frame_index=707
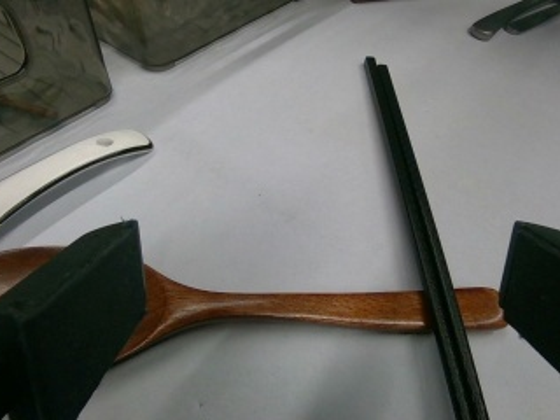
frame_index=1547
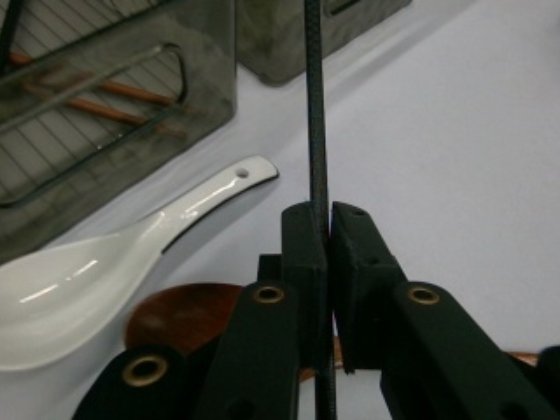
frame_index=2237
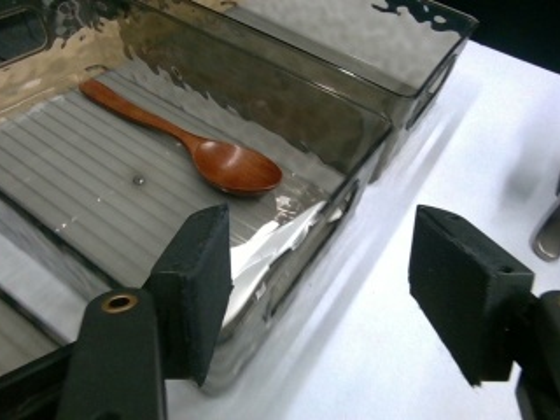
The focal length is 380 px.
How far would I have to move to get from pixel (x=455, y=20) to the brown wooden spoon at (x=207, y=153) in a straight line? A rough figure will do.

24 cm

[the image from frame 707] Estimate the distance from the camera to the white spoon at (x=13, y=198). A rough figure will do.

14 cm

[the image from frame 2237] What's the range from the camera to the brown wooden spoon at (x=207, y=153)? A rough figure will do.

27 cm

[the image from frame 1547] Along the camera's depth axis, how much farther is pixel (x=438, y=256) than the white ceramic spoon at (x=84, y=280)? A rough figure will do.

3 cm

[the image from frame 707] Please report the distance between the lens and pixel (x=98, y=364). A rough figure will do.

7 cm

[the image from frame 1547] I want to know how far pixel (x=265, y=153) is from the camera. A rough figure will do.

20 cm

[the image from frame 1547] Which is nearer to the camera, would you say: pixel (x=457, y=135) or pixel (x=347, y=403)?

pixel (x=347, y=403)

